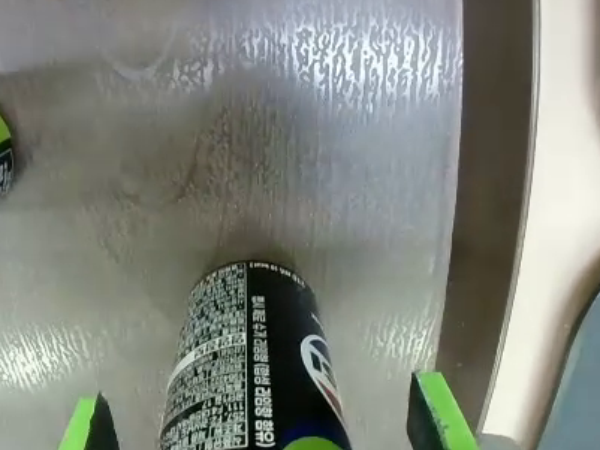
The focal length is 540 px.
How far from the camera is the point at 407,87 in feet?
0.62

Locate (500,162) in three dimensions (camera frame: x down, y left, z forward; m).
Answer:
(-0.023, -0.074, 0.190)

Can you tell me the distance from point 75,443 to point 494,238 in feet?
0.53

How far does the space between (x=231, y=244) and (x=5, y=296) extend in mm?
100

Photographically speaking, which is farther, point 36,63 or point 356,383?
point 356,383

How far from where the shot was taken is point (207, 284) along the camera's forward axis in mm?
190

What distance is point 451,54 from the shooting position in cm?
18.6

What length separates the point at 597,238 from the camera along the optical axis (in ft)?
0.74

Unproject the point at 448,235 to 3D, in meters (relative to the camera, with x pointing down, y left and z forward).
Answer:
(0.004, -0.059, 0.213)

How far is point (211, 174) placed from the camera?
0.634 ft

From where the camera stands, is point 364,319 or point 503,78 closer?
point 503,78

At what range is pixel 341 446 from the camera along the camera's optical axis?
0.393ft

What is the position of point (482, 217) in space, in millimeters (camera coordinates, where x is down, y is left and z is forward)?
(-3, -71, 203)

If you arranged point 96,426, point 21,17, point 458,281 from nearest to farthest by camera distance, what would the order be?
point 96,426
point 21,17
point 458,281

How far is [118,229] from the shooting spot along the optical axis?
0.647ft

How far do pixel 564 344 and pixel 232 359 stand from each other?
0.19m

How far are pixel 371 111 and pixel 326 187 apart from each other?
3.2 centimetres

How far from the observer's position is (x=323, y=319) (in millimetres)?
221

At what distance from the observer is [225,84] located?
0.18m

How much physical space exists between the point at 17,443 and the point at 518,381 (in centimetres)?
25.6

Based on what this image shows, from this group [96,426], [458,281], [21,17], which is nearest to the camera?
[96,426]

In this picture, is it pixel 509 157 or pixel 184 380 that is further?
pixel 509 157

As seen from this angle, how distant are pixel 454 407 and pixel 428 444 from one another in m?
0.01
